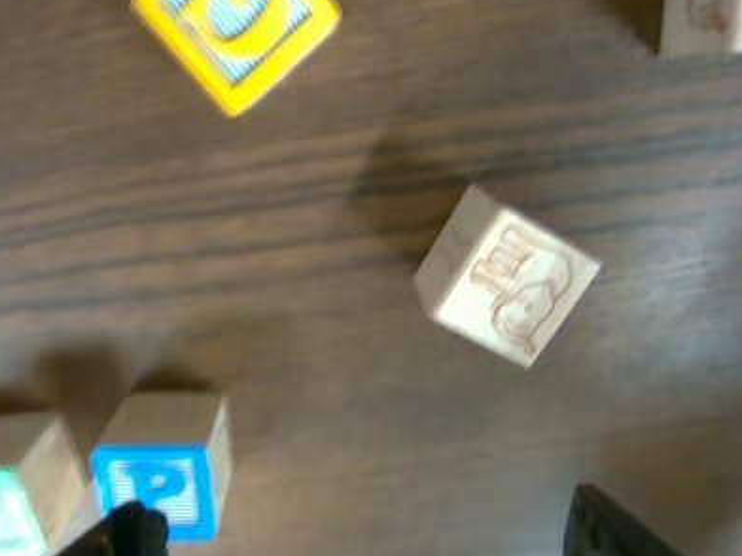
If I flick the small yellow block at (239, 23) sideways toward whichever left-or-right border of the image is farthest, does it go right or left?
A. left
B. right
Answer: B
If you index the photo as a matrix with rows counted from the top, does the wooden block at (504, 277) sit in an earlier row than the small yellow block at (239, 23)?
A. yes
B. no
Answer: B
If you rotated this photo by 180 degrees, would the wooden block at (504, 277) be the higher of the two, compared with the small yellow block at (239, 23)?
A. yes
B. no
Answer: A
